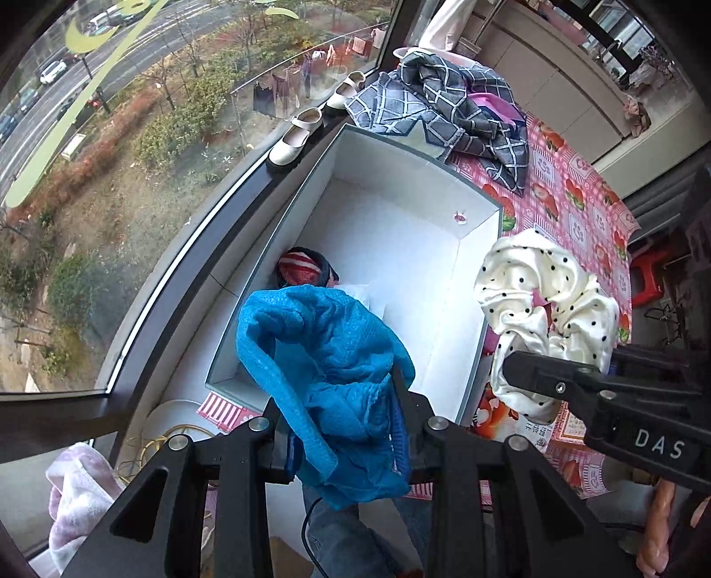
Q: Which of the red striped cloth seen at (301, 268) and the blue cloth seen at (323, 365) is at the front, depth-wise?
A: The blue cloth.
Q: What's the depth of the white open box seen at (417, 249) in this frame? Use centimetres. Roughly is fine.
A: 33 cm.
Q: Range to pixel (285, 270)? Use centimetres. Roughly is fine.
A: 25 cm.
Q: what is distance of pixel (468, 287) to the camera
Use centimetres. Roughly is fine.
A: 28 cm.
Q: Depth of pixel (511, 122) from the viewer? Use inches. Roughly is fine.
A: 13 in.
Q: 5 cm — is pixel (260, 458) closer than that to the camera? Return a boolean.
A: False
